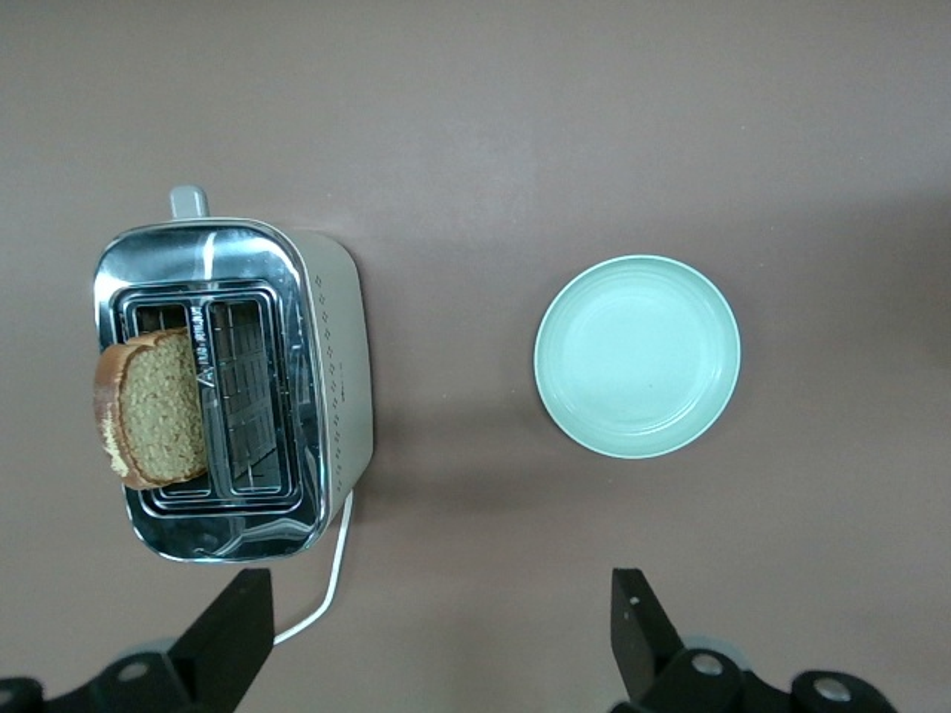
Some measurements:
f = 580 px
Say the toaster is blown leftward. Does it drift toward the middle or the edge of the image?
The edge

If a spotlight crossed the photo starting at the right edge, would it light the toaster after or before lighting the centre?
After

